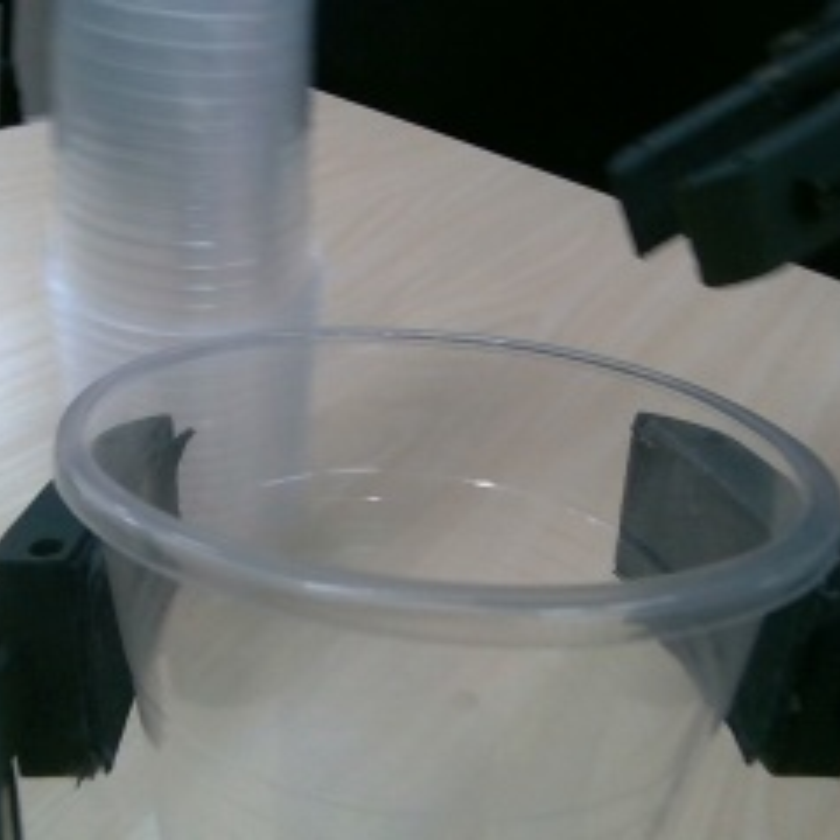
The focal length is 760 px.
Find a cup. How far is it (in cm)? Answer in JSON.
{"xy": [442, 603], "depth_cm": 5.6}
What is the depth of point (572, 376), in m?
0.131
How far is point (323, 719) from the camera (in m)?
0.062
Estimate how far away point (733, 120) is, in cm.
16.7
